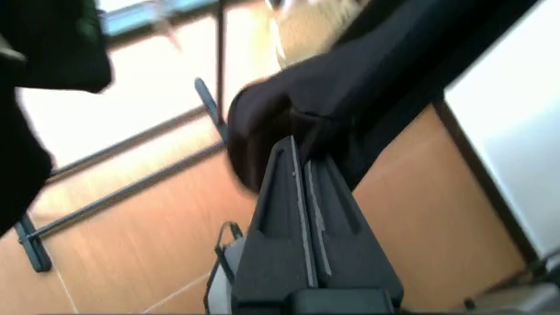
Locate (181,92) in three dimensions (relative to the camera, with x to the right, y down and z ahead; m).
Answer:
(-0.409, -0.273, 1.254)

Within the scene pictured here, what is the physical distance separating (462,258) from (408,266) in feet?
0.860

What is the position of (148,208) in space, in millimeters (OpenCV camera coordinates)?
(-503, 193, 1145)

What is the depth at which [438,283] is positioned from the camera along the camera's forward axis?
4.135 ft

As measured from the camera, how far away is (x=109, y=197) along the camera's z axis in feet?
3.676

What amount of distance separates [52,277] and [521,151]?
1.778m

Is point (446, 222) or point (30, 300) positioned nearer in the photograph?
point (30, 300)

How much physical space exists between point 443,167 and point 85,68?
1.404 metres

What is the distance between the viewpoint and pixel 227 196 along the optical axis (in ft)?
3.958

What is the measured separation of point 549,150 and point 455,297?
67.8 cm

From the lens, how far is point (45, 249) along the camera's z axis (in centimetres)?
105.0

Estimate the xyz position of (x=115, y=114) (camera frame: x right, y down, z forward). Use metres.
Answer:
(-0.648, -0.171, 1.179)

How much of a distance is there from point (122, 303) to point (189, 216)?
379 mm

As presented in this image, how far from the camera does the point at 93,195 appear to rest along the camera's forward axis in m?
1.111

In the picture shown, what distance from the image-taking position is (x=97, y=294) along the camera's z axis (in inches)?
41.40

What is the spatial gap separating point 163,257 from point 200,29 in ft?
3.176

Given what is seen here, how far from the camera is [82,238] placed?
1.078m

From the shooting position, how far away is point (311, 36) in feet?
4.021

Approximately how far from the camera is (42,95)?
1.142 m
